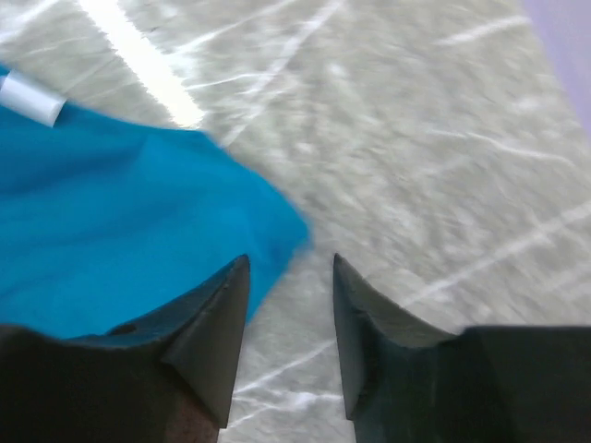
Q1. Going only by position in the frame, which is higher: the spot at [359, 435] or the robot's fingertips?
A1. The robot's fingertips

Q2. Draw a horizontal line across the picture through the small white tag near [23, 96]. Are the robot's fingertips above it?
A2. No

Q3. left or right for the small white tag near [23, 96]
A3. Left

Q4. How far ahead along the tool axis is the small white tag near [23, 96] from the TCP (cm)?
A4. 8.1 centimetres

